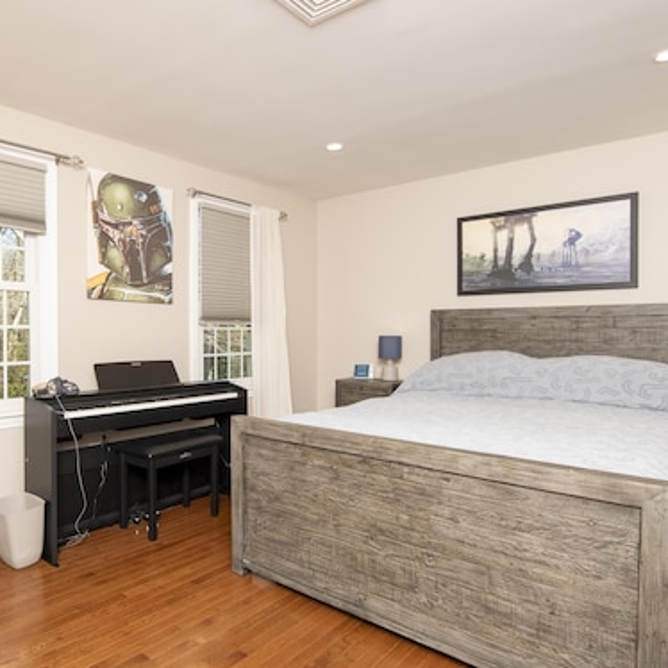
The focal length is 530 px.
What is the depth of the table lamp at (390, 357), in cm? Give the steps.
Opposite edges: (389, 334), (389, 380)
True size ≈ 38.7 cm
Size in pixels = 380 - 334 = 46 px
Depth = focal length * true size / size in pixels = 530 * 38.7 / 46 = 445.9 cm
